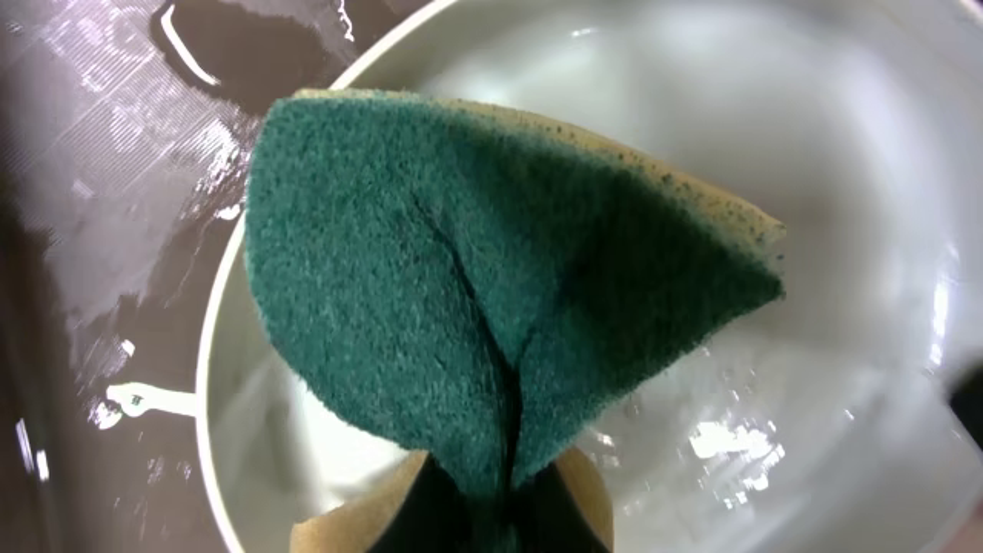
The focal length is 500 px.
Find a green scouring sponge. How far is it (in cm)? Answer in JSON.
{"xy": [493, 263], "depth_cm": 6.8}
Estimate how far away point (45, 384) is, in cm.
10.2
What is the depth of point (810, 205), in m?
0.117
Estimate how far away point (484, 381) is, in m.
0.070
